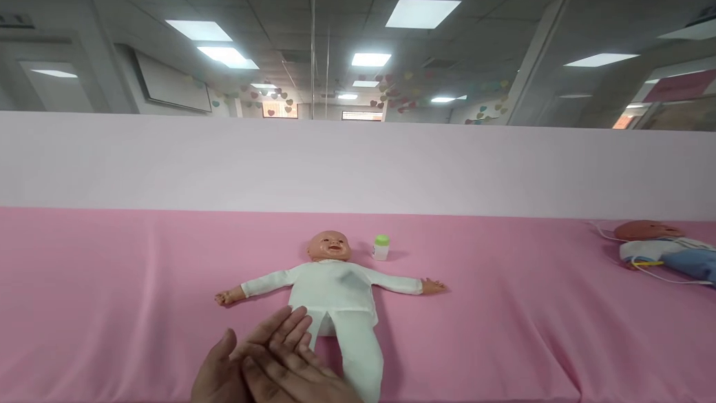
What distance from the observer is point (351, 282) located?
1.420 ft

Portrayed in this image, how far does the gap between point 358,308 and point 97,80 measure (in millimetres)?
2834

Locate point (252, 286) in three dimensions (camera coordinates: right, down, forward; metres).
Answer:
(-0.226, 0.243, 0.423)

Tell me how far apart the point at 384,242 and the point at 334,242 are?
159 millimetres

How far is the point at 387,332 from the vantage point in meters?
0.38

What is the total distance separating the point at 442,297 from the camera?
1.598 feet

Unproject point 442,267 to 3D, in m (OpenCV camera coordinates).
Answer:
(0.227, 0.243, 0.618)

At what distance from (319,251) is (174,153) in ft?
6.27

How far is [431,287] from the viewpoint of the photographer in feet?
1.69

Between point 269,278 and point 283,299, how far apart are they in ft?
0.22

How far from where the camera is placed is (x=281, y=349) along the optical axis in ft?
0.79

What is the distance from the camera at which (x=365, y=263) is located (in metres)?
0.61

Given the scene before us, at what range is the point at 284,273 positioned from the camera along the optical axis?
1.585 feet

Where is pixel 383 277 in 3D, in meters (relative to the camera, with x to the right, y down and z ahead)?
(0.057, 0.232, 0.494)

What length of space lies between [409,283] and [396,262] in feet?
0.42

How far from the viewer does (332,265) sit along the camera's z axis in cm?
48.3

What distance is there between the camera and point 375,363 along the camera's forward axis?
0.931ft
